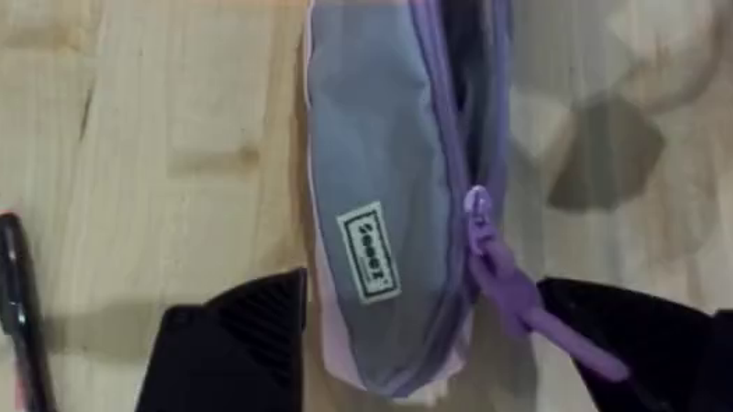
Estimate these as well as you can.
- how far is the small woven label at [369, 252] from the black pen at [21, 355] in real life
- about 160 mm
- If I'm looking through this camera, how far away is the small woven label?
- about 210 mm
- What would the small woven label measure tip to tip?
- about 39 mm
